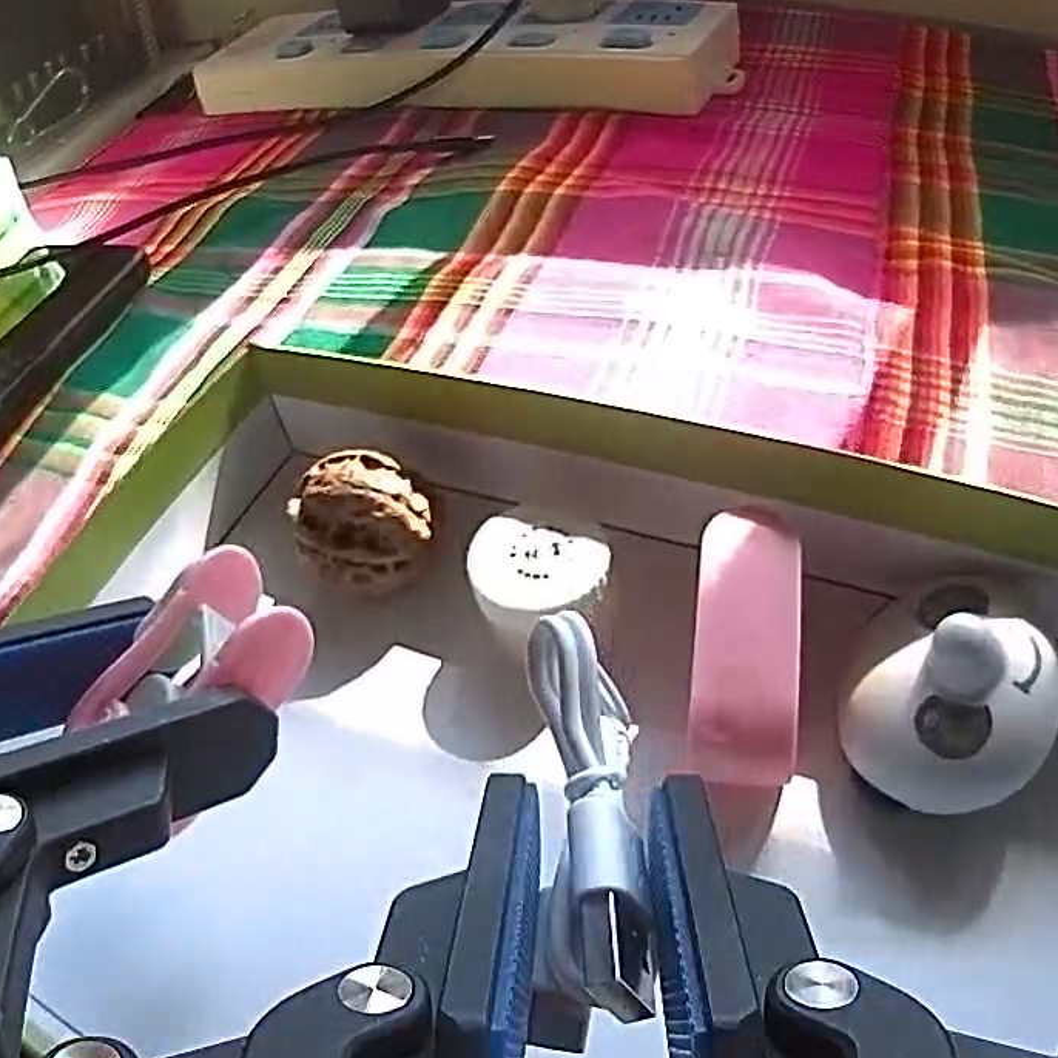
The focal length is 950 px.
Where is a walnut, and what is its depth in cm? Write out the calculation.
Location: (361, 515)
Endpoints: (297, 488), (430, 554)
Size in the image = √((430 − 297)² + (554 − 488)²) = 148 px
Actual size ≈ 3.0 cm
Distance from the camera = focal length × actual size ÷ size in the image = 950 × 3.0 ÷ 148 = 19.3 cm
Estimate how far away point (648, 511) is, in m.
0.190
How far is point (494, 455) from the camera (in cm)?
19.9
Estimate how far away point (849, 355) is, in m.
0.232
